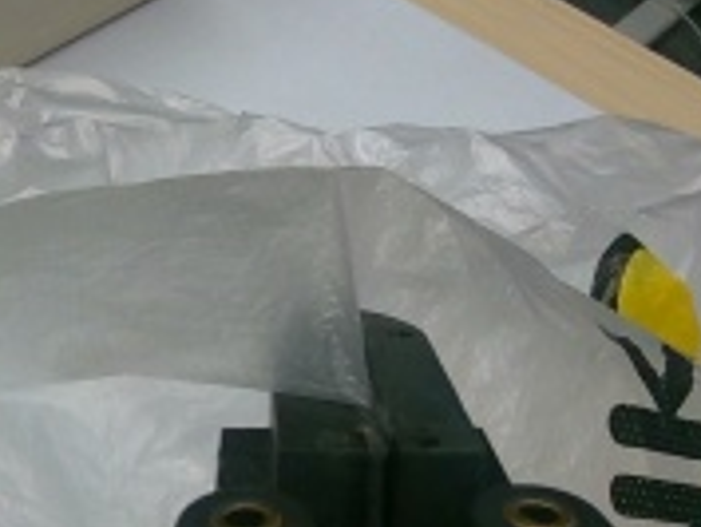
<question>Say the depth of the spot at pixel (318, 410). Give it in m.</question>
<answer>0.089 m</answer>
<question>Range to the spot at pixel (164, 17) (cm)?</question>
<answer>39.9 cm</answer>
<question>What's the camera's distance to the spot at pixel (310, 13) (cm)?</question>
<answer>42.1 cm</answer>
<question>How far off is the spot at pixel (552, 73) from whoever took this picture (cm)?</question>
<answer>45.4 cm</answer>
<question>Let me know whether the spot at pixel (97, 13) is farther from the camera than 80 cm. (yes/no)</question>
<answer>No</answer>
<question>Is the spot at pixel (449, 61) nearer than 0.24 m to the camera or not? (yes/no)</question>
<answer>No</answer>
